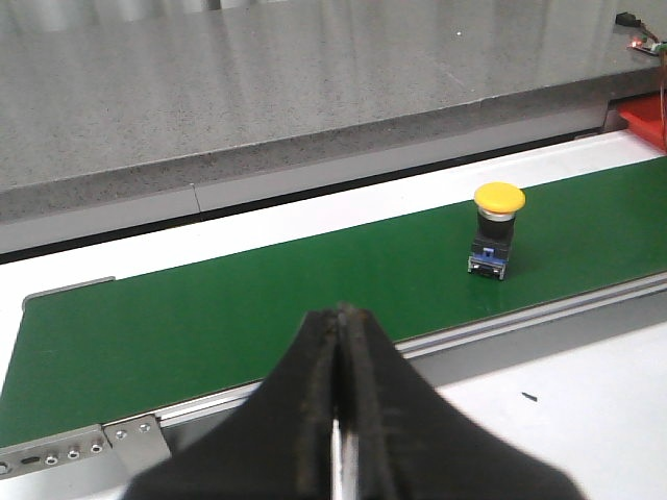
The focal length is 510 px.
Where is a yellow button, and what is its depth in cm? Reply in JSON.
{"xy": [496, 197], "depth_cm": 40.1}
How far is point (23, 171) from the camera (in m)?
0.58
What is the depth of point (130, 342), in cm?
40.5
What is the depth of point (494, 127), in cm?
68.9
